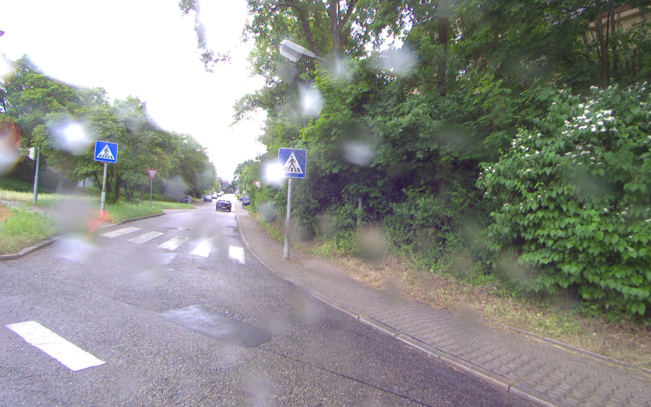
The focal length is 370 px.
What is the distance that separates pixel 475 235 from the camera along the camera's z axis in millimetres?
8523

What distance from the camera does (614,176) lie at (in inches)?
204

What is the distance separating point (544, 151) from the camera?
250 inches

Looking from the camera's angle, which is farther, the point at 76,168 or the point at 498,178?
the point at 76,168

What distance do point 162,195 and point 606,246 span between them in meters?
68.4

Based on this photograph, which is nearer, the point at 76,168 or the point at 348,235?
the point at 348,235

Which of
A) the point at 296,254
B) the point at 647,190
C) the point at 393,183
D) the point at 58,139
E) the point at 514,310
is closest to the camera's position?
the point at 647,190

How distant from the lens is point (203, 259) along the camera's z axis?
9.74 m

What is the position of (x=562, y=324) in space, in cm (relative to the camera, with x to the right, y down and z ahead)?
(366, 180, 560)

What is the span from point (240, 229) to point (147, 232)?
6.91m

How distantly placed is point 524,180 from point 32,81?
47.7 metres

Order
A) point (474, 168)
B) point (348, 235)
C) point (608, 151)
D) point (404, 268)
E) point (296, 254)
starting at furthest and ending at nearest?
point (296, 254)
point (348, 235)
point (474, 168)
point (404, 268)
point (608, 151)

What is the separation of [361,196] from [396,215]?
1.19 m

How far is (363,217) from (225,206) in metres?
36.2

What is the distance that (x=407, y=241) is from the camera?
9738 millimetres

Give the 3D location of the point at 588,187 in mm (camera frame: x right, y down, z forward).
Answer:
(3935, -226, 5489)

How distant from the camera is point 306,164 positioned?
11113 millimetres

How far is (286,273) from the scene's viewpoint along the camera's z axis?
29.8 feet

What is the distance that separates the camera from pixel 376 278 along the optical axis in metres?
8.45

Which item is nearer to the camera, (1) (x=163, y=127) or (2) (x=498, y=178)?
(2) (x=498, y=178)

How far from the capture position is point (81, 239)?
34.3ft

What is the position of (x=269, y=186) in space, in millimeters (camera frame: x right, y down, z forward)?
(-2915, -853, 19502)

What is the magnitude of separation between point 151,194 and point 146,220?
151 ft
